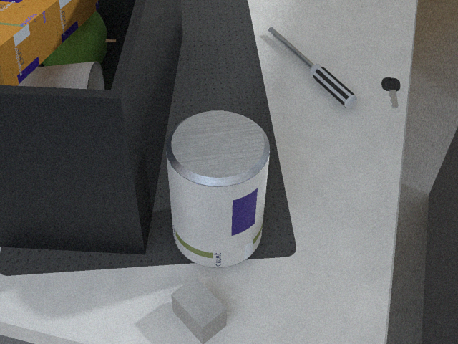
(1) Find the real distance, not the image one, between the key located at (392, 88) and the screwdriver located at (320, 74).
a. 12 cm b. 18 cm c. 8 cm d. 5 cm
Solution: c
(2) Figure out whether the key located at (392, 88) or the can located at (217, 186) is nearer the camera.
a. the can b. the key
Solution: a
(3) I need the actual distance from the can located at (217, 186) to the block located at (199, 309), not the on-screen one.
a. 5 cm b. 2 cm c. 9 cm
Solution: c
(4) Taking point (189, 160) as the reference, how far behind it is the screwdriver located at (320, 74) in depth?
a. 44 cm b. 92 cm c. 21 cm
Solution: c
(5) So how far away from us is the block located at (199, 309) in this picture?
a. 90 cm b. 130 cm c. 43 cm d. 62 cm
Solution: c
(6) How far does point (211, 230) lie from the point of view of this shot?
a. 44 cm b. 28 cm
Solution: a
